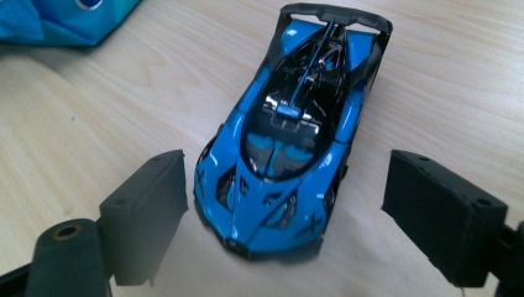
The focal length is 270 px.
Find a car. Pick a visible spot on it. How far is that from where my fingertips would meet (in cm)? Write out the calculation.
Where the fingertips would meet: pixel (282, 163), depth ≈ 11.2 cm
Car: pixel (272, 167), depth ≈ 12.3 cm
Ahead = object depth - fingertip depth = 12.3 - 11.2 = 1.1 cm
Right of the fingertips ≈ -0.4 cm
Down from the fingertips ≈ 0.2 cm
Straight-line distance = √(ahead² + right² + down²) = √(1.1² + (-0.4)² + 0.2²) = 1.2 cm
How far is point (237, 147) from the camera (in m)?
0.128
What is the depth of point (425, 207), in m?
0.076
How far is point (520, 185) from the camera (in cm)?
13.3
